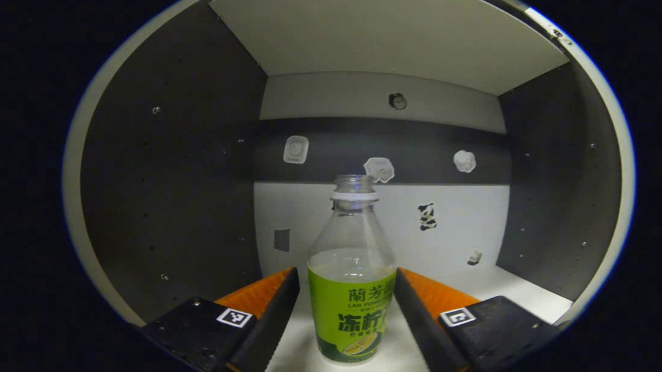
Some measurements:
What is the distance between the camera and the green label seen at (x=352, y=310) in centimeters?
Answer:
Roughly 9.4 centimeters.
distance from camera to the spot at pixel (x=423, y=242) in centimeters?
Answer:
Somewhere near 26.5 centimeters.
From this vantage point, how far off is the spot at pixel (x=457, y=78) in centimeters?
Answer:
Its depth is about 24.3 centimeters.
